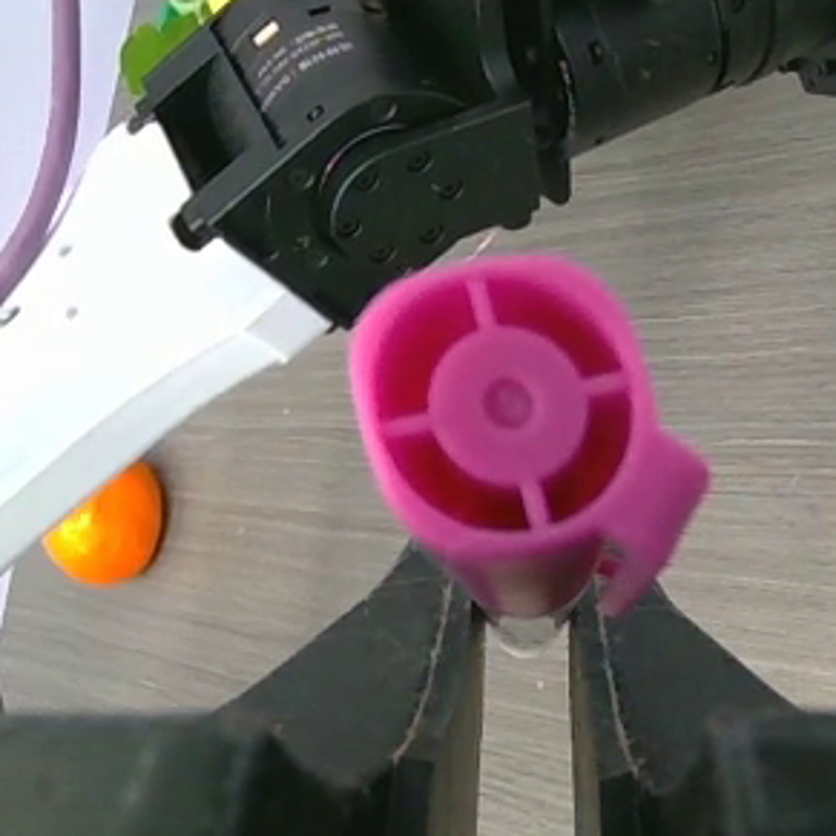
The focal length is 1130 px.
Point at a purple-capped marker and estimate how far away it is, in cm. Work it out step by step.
Position in the image: (524, 458)
Edges: (392, 507), (647, 375)
Apparent size = √((647 − 392)² + (507 − 375)²) = 287 px
True size ≈ 1.9 cm
Distance = focal length × true size ÷ apparent size = 1130 × 1.9 ÷ 287 = 7.5 cm
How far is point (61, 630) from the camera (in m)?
0.745
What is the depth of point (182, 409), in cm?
29.9
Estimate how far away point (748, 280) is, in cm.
45.6
